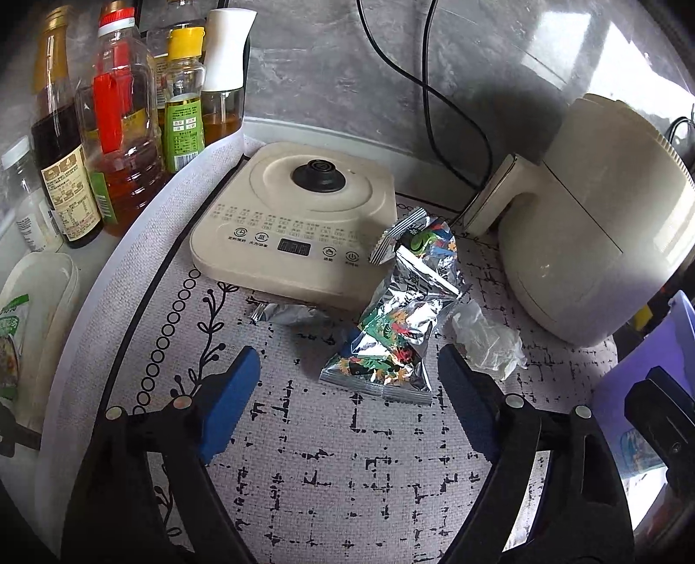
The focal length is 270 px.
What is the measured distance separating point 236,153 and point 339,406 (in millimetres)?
301

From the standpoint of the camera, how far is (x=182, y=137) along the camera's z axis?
204 mm

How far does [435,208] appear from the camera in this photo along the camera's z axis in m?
0.346

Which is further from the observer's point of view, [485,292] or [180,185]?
[485,292]

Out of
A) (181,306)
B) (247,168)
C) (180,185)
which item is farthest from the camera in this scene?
(247,168)

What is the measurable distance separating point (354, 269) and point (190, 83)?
244mm

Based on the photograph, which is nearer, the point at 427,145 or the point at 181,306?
the point at 181,306

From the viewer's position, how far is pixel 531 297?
0.233m

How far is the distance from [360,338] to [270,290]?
0.072 metres

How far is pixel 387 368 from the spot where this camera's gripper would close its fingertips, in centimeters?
5.2

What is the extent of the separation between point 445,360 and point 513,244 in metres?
0.233

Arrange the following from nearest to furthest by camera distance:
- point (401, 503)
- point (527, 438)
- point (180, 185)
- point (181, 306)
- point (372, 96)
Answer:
point (527, 438), point (401, 503), point (181, 306), point (180, 185), point (372, 96)

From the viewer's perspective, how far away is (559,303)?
0.684 feet

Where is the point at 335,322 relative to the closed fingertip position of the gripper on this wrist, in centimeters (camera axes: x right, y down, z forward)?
(-0.9, -0.2, 6.7)

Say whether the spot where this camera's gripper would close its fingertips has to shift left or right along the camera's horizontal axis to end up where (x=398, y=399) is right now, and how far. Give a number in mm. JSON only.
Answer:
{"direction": "right", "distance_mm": 35}

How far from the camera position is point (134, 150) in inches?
5.98

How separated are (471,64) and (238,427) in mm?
422

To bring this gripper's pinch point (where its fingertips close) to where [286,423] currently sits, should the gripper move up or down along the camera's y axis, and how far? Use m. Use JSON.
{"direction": "down", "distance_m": 0.054}

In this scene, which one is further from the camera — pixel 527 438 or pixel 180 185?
pixel 180 185

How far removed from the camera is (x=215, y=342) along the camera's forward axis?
6.46 inches

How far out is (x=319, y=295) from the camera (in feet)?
0.598

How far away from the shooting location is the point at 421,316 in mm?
171

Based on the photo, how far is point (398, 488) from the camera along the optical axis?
0.418 ft

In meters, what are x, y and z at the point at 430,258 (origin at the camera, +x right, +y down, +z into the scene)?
(0.061, -0.014, 0.189)

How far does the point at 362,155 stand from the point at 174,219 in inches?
9.46

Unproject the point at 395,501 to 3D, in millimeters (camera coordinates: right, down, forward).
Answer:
(30, 140, 121)

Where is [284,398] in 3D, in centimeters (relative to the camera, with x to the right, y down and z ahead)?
(-3.9, 7.6, 15.3)
